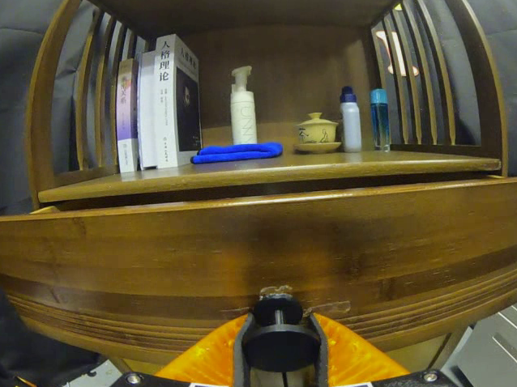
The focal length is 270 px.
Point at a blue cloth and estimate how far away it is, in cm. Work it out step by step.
Location: (243, 150)
Endpoints: (195, 155), (282, 148)
Size in the image = sqrt((282 - 195)^2 + (155 - 148)^2) = 87 px
Physical size ≈ 14.2 cm
Distance from the camera = focal length * physical size / size in the image = 270 * 14.2 / 87 = 44.1 cm
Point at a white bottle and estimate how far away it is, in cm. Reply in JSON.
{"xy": [243, 104], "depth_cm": 42.7}
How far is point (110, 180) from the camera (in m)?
0.249
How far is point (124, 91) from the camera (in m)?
0.358
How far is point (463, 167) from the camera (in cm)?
22.2
